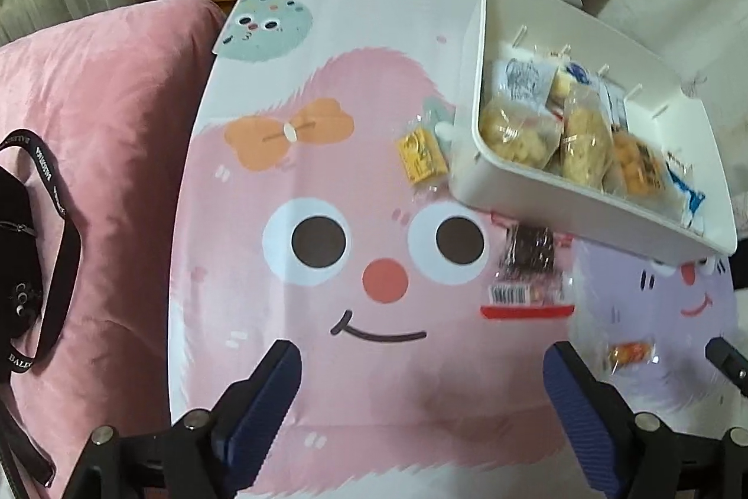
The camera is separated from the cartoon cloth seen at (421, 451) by 244 mm.
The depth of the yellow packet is 284 mm.
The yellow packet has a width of 32 mm.
